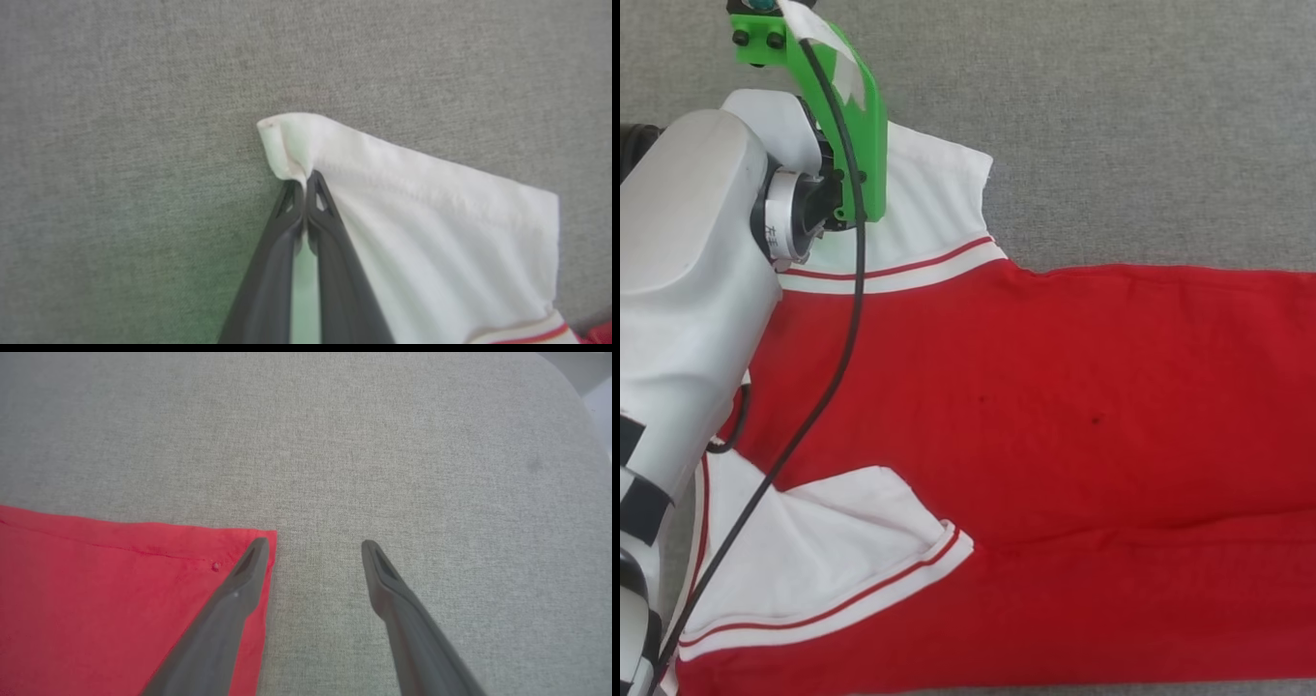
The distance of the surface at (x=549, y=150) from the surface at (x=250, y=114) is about 11.9 cm.
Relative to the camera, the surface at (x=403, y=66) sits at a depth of 9.4 cm.
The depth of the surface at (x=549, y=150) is 10.2 cm.
